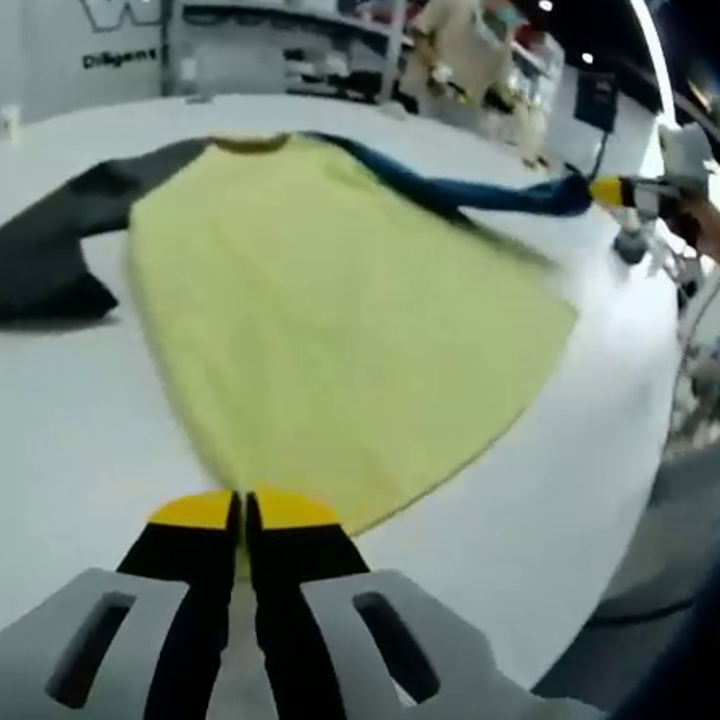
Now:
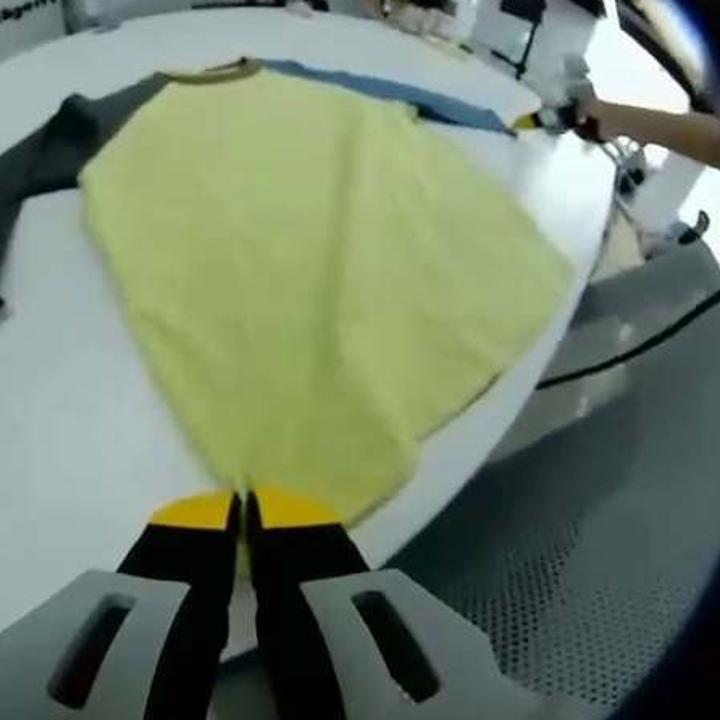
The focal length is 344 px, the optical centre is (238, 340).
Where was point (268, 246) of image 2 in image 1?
[400, 482]
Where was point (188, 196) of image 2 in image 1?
[311, 378]
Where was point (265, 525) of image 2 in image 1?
on the gripper
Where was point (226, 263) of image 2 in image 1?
[346, 500]
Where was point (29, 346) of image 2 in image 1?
[67, 526]
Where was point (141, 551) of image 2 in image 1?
on the gripper
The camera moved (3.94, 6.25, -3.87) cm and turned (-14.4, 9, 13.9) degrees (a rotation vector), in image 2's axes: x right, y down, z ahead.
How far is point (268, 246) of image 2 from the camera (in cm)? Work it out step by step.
Same point in image 1: (400, 482)
Lens distortion: too large to triangulate
Depth by eye ≈ 18.4 cm
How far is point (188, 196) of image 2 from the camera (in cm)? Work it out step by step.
Same point in image 1: (311, 378)
Lens distortion: too large to triangulate
Depth by eye ≈ 20.2 cm
